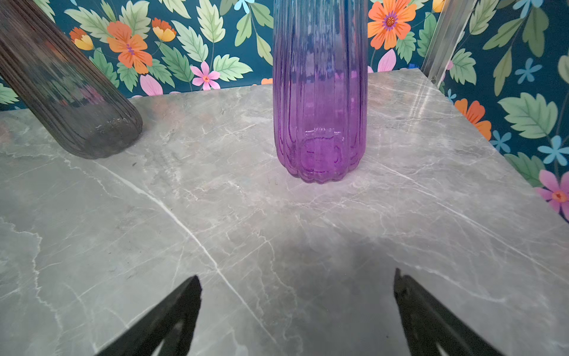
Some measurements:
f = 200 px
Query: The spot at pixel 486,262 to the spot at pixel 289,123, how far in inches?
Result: Approx. 8.2 inches
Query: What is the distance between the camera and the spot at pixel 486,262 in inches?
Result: Approx. 6.7 inches
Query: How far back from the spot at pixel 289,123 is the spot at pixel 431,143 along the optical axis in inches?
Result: Approx. 2.8 inches
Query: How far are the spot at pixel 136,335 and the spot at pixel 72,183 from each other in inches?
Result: Approx. 12.8 inches
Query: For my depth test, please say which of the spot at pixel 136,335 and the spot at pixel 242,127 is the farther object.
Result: The spot at pixel 242,127
